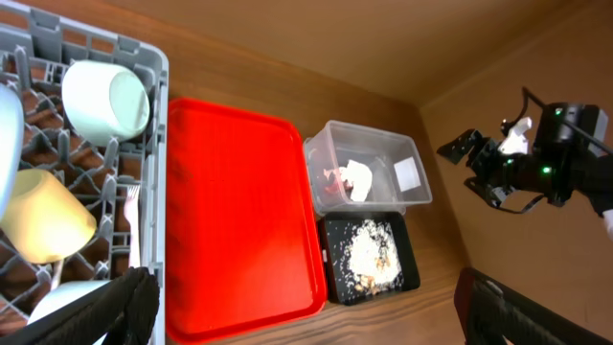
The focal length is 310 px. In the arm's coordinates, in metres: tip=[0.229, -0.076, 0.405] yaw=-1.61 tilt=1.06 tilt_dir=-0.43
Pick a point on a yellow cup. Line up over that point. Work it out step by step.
Yellow cup: pixel (48, 223)
Going straight down, the gripper lands at: (121, 320)
Error right in the picture ≈ -0.102 m
Error up in the picture ≈ 0.086 m
Picture right, in the arm's axes = (cos(yaw), sin(yaw)) = (cos(-1.61), sin(-1.61)) = (-0.039, -0.999)
Picture up, in the arm's axes = (-sin(yaw), cos(yaw)) = (0.999, -0.039)
Move = error right · picture right + error up · picture up = -0.102 · (-0.039, -0.999) + 0.086 · (0.999, -0.039) = (0.090, 0.099) m
New position = tip + move = (0.229, -0.076) + (0.090, 0.099) = (0.319, 0.023) m
Distance to move = √(0.090² + 0.099²) = 0.134 m
Lined up before the move (within 0.02 m)? 0.134 ≥ 0.02, so no
